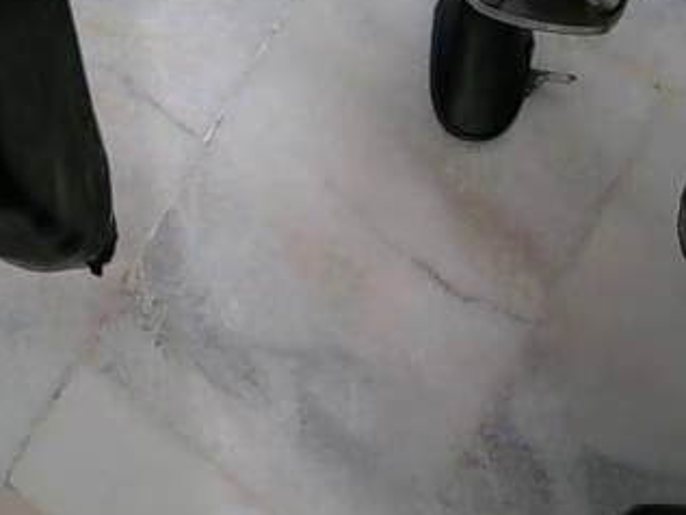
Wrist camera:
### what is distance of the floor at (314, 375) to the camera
I'd estimate 62.3 centimetres.

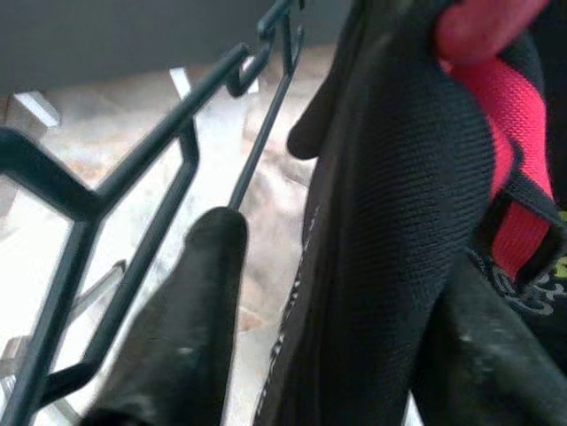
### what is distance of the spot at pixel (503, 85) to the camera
I'd estimate 7.0 centimetres.

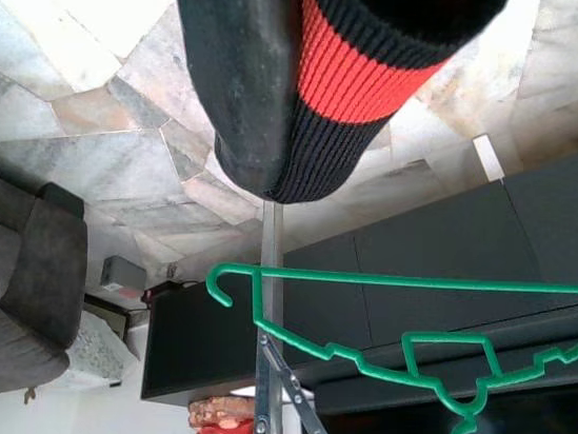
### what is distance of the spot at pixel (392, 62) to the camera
I'd estimate 6.7 centimetres.

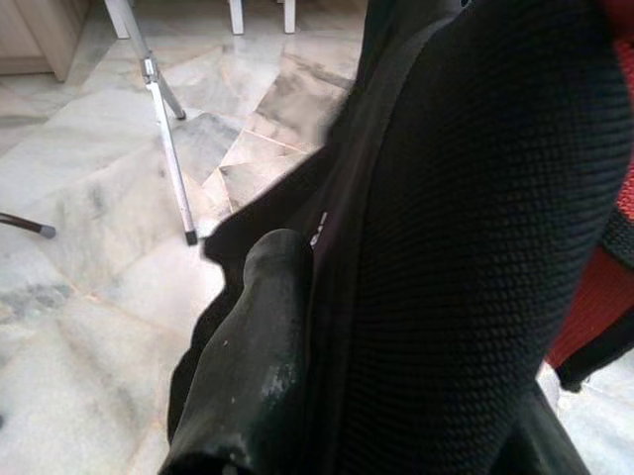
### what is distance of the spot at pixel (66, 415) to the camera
I'd estimate 69.7 centimetres.

